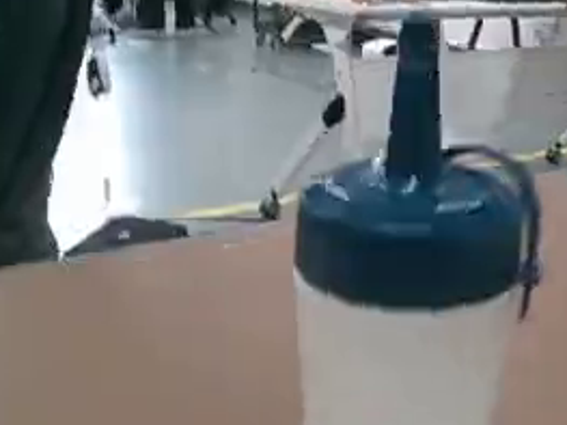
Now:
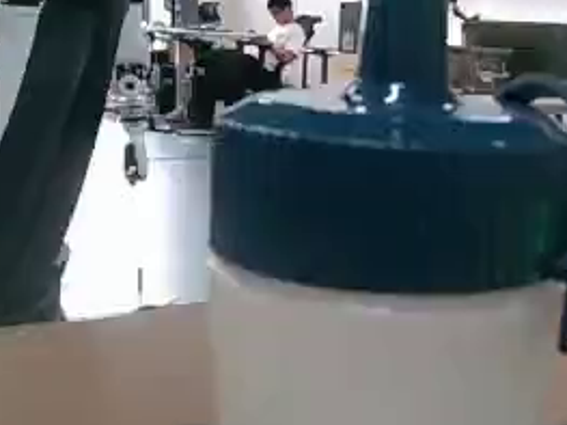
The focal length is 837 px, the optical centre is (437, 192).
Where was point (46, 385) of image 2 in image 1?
[97, 314]
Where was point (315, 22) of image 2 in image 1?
out of view
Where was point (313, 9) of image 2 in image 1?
out of view
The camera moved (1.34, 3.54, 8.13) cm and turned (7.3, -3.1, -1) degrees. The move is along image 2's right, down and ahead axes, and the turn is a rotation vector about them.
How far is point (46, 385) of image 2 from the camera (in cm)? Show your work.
Match in image 1: (97, 314)
Lens distortion: small
With the camera's turn undone = (97, 314) rotated by (-7.3, 3.1, 1) degrees = (138, 416)
Shift in x = 138 - 46 = 92 px
Pixels from centre = 138 - 437 = -299 px
Depth = (focal length * move right - pixels from centre * move ahead) / shift = (837 * 1.34 - (-299) * 8.13) / 92 = (1121.58 - (-2430.87)) / 92 = 3552.45 / 92 = 38.6 cm
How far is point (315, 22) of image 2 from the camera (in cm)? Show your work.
Match in image 1: out of view, so can't triangulate
Depth by eye ~ 605.8 cm
